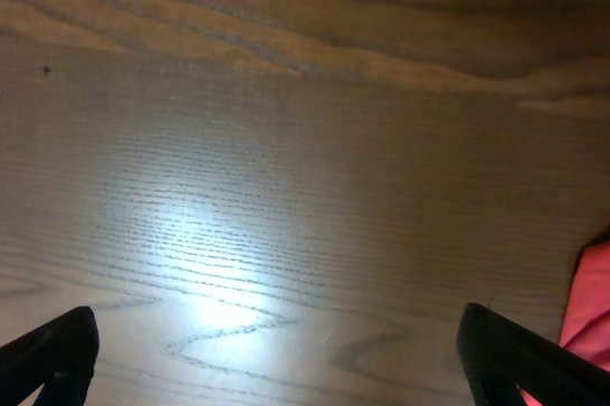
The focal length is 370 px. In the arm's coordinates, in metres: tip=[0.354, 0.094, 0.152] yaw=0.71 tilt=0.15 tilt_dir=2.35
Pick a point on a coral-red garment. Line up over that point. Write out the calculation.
Coral-red garment: at (600, 327)
Going straight down, the gripper lands at: (278, 186)
Offset right in the image ≈ 0.241 m
Offset up in the image ≈ -0.104 m
Image right, in the arm's axes = (cos(yaw), sin(yaw)) = (cos(0.71), sin(0.71)) = (0.758, 0.652)
Image up, in the arm's axes = (-sin(yaw), cos(yaw)) = (-0.652, 0.758)
Move = offset right · image right + offset up · image up = 0.241 · (0.758, 0.652) + (-0.104) · (-0.652, 0.758) = (0.250, 0.078) m
Goal = tip + move = (0.354, 0.094) + (0.250, 0.078) = (0.604, 0.172) m
Distance to move = √(0.250² + 0.078²) = 0.262 m
Already lined up (within 0.02 m)? 0.262 ≥ 0.02, so no
